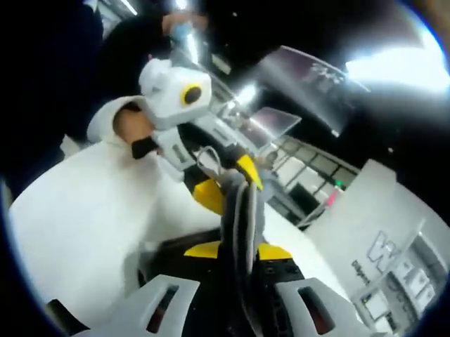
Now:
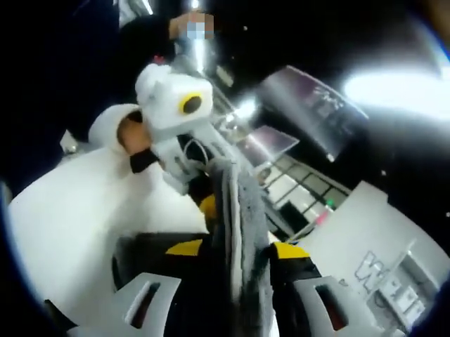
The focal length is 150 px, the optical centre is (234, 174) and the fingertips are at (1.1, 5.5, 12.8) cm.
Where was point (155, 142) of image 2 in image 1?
[156, 130]
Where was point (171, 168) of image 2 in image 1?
[169, 155]
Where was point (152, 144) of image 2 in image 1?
[154, 131]
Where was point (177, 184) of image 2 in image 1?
[173, 171]
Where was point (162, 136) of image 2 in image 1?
[164, 125]
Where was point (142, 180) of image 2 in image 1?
[146, 168]
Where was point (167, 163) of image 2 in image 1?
[166, 150]
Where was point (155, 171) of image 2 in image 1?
[157, 158]
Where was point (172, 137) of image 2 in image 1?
[174, 126]
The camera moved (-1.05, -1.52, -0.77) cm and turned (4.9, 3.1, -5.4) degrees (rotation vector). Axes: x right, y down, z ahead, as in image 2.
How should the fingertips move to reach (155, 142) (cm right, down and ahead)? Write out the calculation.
In image 1: (156, 130)
Lens distortion: too large to triangulate
Depth by eye ≈ 14.1 cm
Right of the camera ≈ -8.6 cm
Down from the camera ≈ -3.5 cm
From the fingertips = (right, down, depth) - fingertips = (-8.6, -3.5, 14.1) - (1.1, 5.5, 12.8) = (-9.7, -9.0, 1.3) cm
Is that point where the fingertips would close? no
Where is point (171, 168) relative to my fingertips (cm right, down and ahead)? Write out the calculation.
In image 1: (169, 155)
Lens distortion: too large to triangulate
Depth by eye ≈ 14.2 cm
Right of the camera ≈ -6.5 cm
Down from the camera ≈ -0.6 cm
From the fingertips = (right, down, depth) - fingertips = (-6.5, -0.6, 14.2) - (1.1, 5.5, 12.8) = (-7.6, -6.1, 1.4) cm
Is that point where the fingertips would close? no
